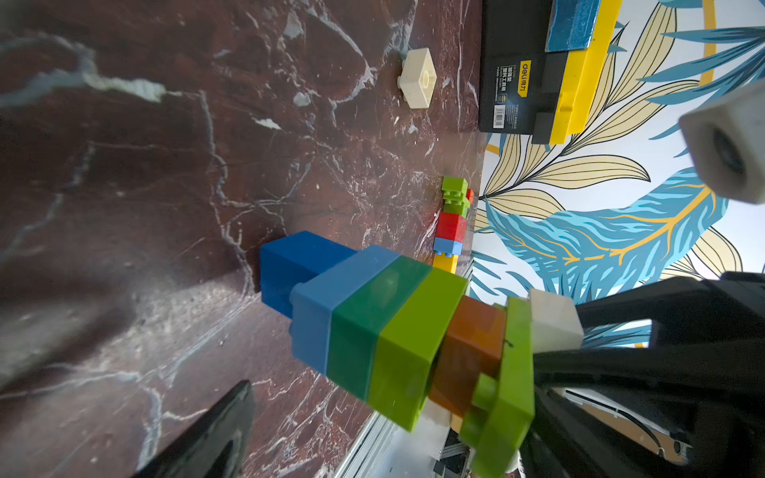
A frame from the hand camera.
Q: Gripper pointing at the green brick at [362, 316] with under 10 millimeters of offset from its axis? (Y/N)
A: N
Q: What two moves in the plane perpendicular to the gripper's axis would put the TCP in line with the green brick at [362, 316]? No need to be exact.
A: 7 millimeters left, 23 millimeters up
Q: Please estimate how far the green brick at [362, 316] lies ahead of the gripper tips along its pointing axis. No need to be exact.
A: 10 millimeters
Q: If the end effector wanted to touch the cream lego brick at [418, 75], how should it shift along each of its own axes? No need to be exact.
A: 31 millimeters right, 101 millimeters up, 199 millimeters forward
